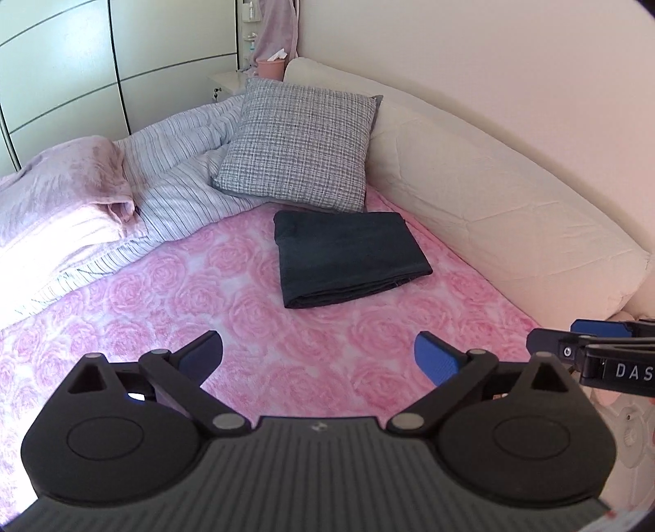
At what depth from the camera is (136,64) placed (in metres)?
1.281

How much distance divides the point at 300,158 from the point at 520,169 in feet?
1.759

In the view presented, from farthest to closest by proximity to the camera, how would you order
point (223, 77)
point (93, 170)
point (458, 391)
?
point (223, 77) → point (93, 170) → point (458, 391)

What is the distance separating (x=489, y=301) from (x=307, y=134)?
605 millimetres

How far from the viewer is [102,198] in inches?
21.63

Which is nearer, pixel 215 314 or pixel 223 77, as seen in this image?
pixel 215 314

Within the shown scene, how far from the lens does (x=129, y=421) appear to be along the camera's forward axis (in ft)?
0.180

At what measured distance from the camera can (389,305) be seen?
644mm

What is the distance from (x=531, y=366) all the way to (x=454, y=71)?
2.930ft

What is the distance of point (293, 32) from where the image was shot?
3.680ft

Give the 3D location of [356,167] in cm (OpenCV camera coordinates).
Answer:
(9.6, -26.6, 76.0)

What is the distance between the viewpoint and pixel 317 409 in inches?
19.46

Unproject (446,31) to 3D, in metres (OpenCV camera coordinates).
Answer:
(0.362, -0.682, 0.617)

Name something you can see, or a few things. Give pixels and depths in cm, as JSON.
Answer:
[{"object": "striped duvet", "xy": [176, 176], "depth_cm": 74.0}, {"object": "pink bin", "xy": [270, 68], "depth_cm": 118.6}, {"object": "pale pink throw", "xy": [70, 184], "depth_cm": 51.6}, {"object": "grey checked cushion", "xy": [303, 143], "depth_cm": 72.1}, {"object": "long cream bolster", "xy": [491, 205], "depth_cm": 60.3}, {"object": "pants", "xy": [348, 258], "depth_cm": 69.2}]

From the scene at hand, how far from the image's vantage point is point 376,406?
19.50 inches

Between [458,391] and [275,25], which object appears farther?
[275,25]

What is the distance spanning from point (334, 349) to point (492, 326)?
0.353m

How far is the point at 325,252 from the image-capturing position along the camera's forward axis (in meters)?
0.702
